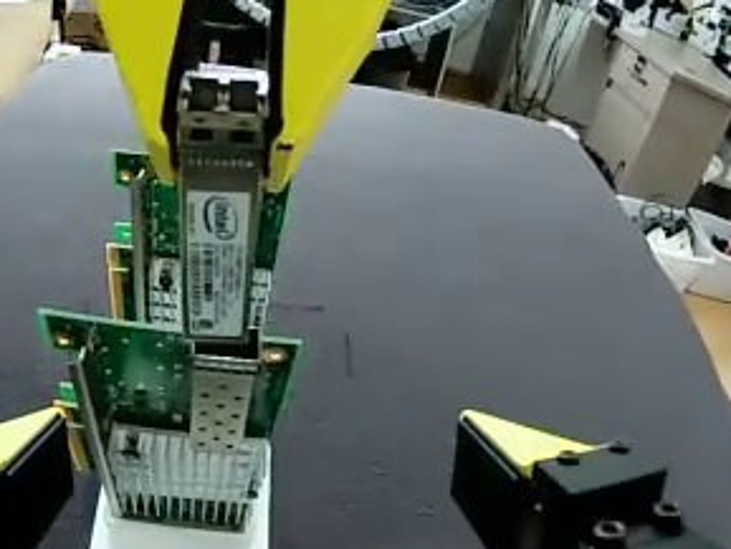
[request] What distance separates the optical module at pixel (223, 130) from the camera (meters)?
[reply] The camera is 0.103 m from the optical module at pixel (223, 130).
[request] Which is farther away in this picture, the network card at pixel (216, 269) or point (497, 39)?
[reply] That's point (497, 39).
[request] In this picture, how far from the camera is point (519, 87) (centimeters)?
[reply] The depth is 259.3 cm.
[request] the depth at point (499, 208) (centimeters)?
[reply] Around 49.2 cm.
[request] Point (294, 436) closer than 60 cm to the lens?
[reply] yes
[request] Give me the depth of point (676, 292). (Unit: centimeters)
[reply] Somewhere near 46.9 cm.
